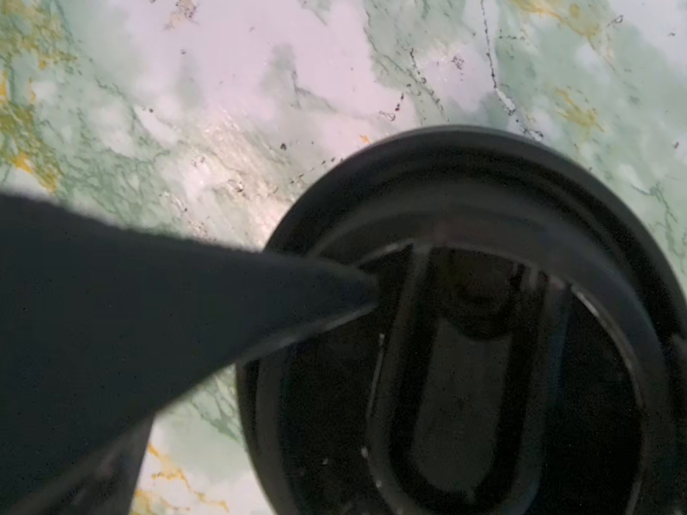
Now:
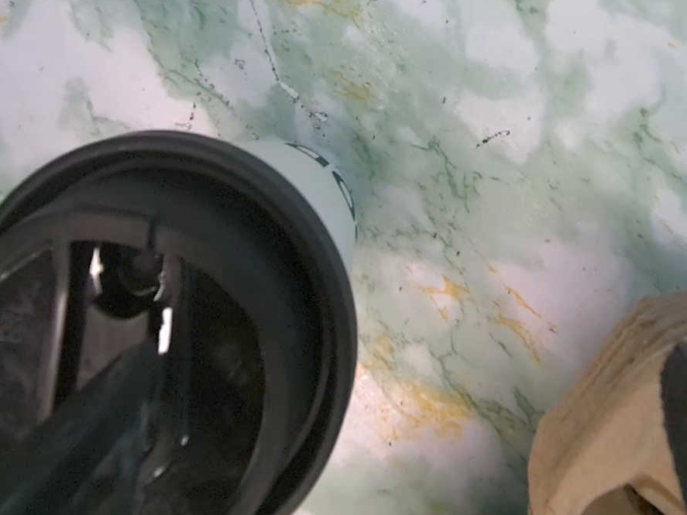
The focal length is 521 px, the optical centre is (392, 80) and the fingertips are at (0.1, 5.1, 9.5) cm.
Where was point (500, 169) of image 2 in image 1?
out of view
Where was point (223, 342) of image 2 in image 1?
[588, 391]
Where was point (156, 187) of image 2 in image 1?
[524, 198]
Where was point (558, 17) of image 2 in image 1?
out of view
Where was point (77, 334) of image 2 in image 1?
[424, 348]
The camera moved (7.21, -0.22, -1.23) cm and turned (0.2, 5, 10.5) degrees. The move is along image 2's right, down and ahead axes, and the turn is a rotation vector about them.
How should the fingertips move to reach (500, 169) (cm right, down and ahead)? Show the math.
Match in image 1: out of view, so can't triangulate
Depth ≈ 22.1 cm
Right of the camera ≈ 4.6 cm
Down from the camera ≈ 3.6 cm
Offset = (right, down, depth) - fingertips = (4.6, 3.6, 22.1) - (0.1, 5.1, 9.5) = (4.5, -1.5, 12.6) cm
Between the fingers? no
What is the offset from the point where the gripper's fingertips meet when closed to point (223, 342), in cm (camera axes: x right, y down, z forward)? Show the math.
Match in image 1: (588, 391)
Lens distortion: small
Without the rotation = (588, 391) rotated by (-0.2, -5, -10.5) degrees = (589, 348)
Parallax in x = 589 - 223 = 366 px
Pixels from centre = 589 - 392 = 197 px
Depth = (focal length × move right - pixels from centre × move ahead) / parallax = (521 × 7.21 - 197 × (-1.23)) / 366 = (3756.41 - (-242.31)) / 366 = 3998.72 / 366 = 10.9 cm
Right of the camera ≈ -3.6 cm
Down from the camera ≈ 5.1 cm
Offset = (right, down, depth) - fingertips = (-3.6, 5.1, 10.9) - (0.1, 5.1, 9.5) = (-3.7, 0.0, 1.4) cm
Between the fingers? maybe
